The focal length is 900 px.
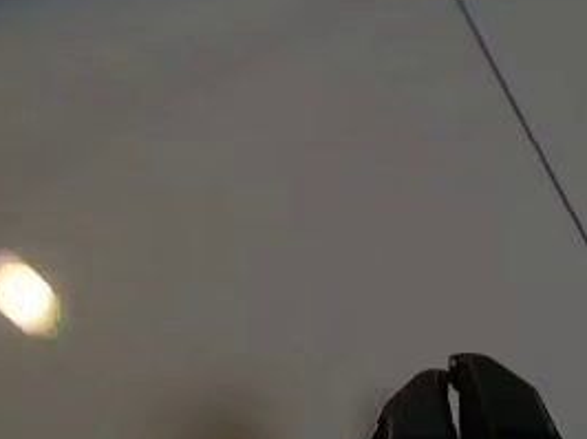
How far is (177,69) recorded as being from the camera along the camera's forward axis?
83.5 centimetres

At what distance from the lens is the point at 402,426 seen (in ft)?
0.291

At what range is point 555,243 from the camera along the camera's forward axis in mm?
683

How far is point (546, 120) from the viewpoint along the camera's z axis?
2.345ft

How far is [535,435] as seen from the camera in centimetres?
8.5

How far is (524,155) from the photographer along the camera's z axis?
71.1 cm

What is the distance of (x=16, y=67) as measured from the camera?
0.878m

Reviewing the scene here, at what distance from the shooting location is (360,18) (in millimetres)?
788
